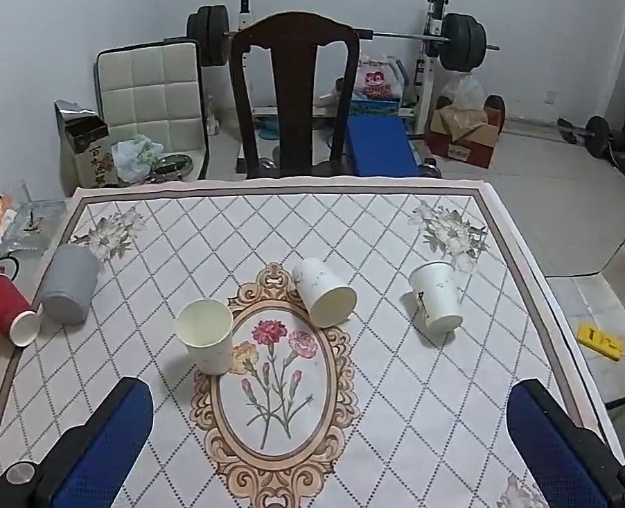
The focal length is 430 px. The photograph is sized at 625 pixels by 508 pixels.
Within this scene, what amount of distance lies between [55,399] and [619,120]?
3.673 metres

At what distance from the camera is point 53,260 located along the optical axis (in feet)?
1.996

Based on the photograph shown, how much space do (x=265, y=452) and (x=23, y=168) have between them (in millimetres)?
1036

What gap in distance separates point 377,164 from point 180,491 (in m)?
1.682

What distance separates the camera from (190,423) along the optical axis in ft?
1.678

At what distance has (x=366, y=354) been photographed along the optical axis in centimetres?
59.5

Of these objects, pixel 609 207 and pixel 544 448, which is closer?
pixel 544 448

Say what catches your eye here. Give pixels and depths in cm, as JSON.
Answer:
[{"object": "red ribbed cup", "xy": [5, 308], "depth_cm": 54.7}, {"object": "tablecloth", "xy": [401, 454], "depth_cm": 48.5}, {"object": "grey cup", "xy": [70, 284], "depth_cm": 58.6}]

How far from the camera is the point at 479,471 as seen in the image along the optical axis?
0.461m

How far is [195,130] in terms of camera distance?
1.542 metres

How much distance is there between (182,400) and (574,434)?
0.536 metres

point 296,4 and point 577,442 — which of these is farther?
point 296,4

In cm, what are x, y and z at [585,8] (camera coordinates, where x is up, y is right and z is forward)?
(166.0, 181.2, 206.9)

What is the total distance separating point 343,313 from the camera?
0.624 m

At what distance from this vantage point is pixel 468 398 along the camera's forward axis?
539 mm

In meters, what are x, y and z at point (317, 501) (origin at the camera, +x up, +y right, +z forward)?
(-0.291, 0.003, 0.442)

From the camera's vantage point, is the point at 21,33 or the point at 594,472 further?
the point at 21,33

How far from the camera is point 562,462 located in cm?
7.8
